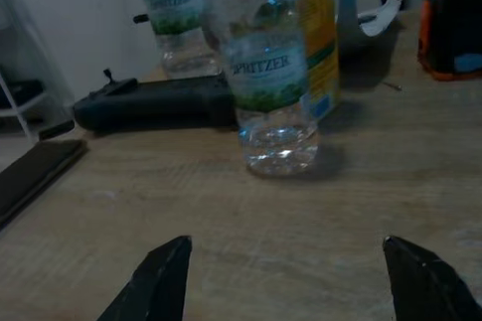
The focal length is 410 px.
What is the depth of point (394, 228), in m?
0.248
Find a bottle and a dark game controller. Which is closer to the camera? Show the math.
Bottle: at (255, 26), depth: about 25.5 cm
Dark game controller: at (191, 101), depth: about 40.3 cm
Compare the depths: 25.5 < 40.3
Answer: bottle
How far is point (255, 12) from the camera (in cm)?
25.1
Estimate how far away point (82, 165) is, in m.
0.400
